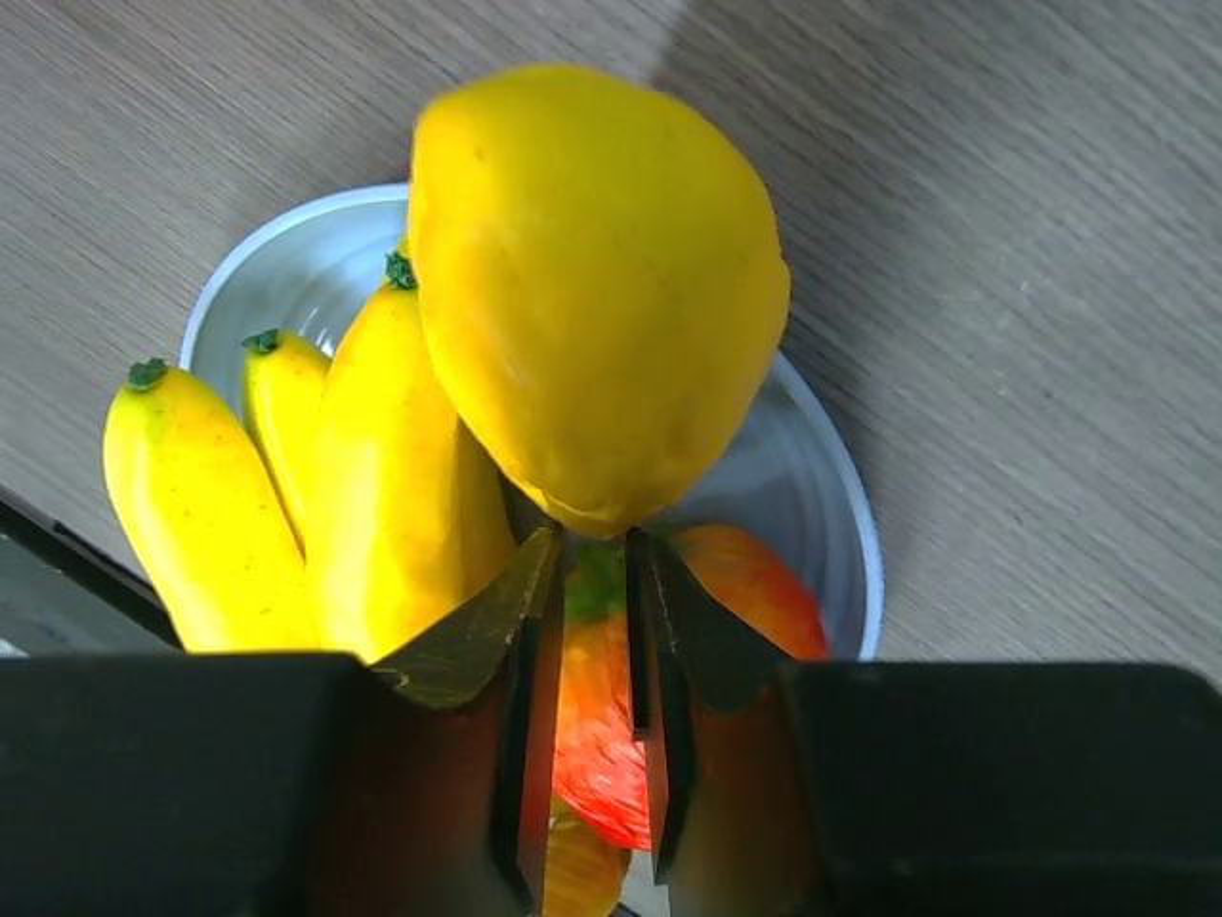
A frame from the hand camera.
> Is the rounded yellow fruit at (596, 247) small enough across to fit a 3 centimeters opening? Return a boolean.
False
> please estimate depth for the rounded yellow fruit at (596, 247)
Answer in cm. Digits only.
9.9
